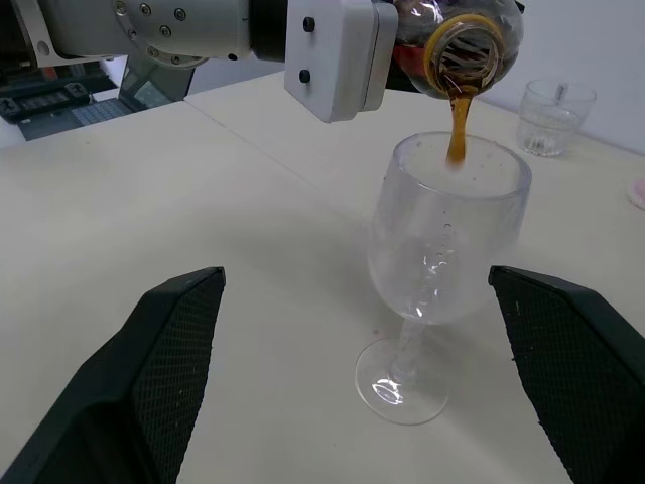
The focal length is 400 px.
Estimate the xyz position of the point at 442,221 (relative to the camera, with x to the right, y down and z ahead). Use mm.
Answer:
(52, -8, 165)

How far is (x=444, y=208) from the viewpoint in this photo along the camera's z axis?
0.161 m

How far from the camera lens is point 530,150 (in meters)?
0.559

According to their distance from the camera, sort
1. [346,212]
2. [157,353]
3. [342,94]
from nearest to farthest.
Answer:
[157,353] → [342,94] → [346,212]

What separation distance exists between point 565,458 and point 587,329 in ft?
0.083

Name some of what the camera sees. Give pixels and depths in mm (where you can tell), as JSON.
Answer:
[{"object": "drink", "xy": [460, 121], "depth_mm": 175}, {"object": "wine glass", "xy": [444, 232]}, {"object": "tumbler", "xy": [551, 116], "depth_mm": 521}]

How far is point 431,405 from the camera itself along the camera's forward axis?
27.6 centimetres

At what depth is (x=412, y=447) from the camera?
0.255m

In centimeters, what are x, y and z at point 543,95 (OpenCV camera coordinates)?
(31.8, -20.4, 55.1)

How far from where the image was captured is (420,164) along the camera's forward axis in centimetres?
18.3

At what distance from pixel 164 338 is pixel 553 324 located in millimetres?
73

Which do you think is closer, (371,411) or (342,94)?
(342,94)

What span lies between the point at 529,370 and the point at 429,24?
124mm

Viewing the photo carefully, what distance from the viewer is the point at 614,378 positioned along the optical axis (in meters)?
0.061

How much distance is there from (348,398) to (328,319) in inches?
2.79

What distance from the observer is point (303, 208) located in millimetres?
456

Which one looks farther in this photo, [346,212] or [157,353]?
[346,212]

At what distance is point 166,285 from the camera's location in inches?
3.19
